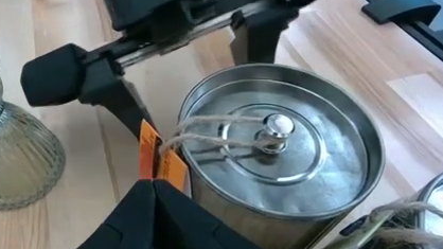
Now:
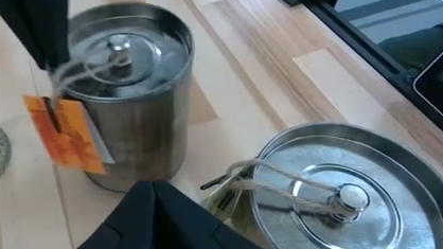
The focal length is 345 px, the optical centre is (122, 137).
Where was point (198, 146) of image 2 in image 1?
hidden
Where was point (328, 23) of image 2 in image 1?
[425, 44]
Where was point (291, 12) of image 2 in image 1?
[381, 30]
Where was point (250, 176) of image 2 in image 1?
[415, 224]
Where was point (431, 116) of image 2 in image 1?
out of view
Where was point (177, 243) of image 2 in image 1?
on the gripper
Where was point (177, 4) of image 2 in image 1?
hidden
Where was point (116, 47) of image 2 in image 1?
moved
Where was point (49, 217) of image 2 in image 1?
hidden
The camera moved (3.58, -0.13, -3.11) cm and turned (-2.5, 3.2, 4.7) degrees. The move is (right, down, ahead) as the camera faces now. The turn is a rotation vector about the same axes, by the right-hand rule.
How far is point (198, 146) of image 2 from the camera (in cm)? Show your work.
Same point in image 1: hidden, so can't triangulate
Estimated depth: about 26.9 cm
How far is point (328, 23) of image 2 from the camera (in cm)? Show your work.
Same point in image 1: (425, 44)
Lens distortion: too large to triangulate
Estimated depth: about 33.7 cm
